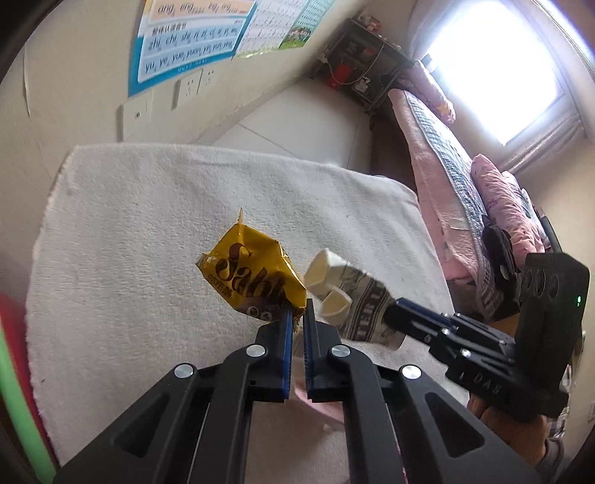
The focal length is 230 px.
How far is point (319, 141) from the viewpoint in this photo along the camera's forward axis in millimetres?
1178

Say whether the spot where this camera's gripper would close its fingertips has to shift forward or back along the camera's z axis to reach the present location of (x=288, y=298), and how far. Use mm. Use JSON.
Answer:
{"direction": "back", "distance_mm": 18}

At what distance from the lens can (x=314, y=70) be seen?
1.560 meters

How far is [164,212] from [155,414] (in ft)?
0.544

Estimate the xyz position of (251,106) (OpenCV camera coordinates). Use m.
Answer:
(-0.230, -0.718, 0.958)

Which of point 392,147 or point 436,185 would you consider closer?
point 436,185

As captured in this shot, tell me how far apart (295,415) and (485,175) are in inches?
47.58

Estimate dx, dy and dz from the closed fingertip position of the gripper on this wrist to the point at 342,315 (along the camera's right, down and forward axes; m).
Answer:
(0.031, 0.010, 0.022)

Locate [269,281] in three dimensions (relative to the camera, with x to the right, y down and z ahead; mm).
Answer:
(-14, 15, 112)

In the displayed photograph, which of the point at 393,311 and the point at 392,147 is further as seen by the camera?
the point at 392,147

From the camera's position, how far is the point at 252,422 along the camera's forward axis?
0.133 m

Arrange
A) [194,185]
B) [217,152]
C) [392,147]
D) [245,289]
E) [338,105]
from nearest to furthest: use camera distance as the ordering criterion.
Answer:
[245,289] < [194,185] < [217,152] < [392,147] < [338,105]

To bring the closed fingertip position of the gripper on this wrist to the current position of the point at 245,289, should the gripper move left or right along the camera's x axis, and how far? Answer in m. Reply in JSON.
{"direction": "left", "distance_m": 0.026}

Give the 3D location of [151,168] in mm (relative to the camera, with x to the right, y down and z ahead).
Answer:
(-141, -80, 177)

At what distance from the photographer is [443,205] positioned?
0.523 metres

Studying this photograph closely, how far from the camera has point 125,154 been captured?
166mm

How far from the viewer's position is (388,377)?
0.219 feet

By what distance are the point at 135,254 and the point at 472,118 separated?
8.910 ft

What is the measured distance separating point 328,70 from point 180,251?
86.11 inches

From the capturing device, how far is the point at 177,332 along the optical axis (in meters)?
0.139

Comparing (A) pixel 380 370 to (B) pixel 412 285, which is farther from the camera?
(B) pixel 412 285

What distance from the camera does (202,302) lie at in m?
0.158

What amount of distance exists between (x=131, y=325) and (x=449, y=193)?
71.9cm

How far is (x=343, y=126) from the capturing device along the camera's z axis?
1421mm

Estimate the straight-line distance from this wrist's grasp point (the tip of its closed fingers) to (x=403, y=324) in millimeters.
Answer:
79

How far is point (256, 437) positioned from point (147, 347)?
0.104m

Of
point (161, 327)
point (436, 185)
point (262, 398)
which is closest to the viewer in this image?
point (262, 398)
